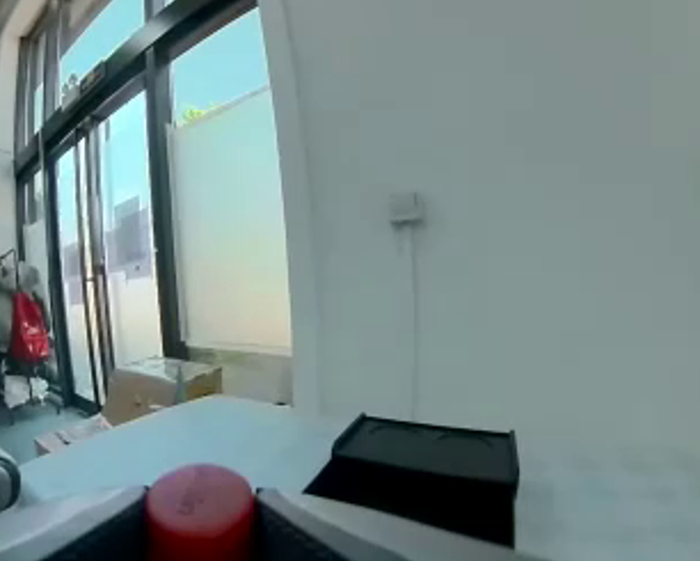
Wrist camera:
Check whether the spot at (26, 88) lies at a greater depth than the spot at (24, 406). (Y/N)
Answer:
Y.
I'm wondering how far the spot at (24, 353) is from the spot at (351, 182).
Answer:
roughly 2.61 m
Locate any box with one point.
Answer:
(417, 470)
